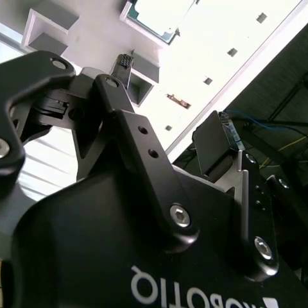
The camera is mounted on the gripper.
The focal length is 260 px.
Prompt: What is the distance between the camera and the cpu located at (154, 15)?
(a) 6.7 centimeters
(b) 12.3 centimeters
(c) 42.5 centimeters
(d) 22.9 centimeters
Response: (d) 22.9 centimeters

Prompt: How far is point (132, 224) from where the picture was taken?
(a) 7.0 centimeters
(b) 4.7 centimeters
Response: (a) 7.0 centimeters

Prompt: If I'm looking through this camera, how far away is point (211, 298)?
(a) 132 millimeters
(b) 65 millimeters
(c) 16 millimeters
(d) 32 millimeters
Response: (b) 65 millimeters

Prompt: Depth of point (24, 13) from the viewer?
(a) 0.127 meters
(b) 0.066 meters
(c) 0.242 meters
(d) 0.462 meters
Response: (c) 0.242 meters

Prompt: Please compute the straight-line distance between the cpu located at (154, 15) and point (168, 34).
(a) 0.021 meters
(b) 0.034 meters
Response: (a) 0.021 meters

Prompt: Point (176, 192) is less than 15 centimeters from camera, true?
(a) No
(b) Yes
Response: (b) Yes

